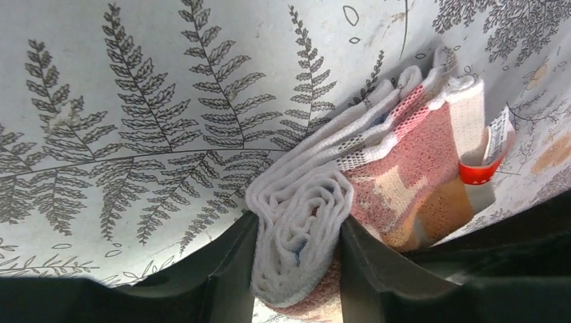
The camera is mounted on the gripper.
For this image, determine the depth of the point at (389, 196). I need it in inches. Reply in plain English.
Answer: I'd estimate 6.2 in.
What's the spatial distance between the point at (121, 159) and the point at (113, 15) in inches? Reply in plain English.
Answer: Around 1.6 in, point to point.
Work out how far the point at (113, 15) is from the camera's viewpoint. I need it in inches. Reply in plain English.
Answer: Around 3.2 in.
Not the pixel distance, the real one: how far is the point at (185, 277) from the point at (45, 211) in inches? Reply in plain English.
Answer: I'd say 2.2 in.
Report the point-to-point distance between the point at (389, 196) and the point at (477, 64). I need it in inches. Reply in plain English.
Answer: About 3.0 in.
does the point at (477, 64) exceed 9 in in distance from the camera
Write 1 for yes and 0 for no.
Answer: 0
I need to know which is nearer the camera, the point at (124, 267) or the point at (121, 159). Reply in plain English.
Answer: Closer: the point at (121, 159)
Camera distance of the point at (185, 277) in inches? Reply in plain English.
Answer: 3.0 in.
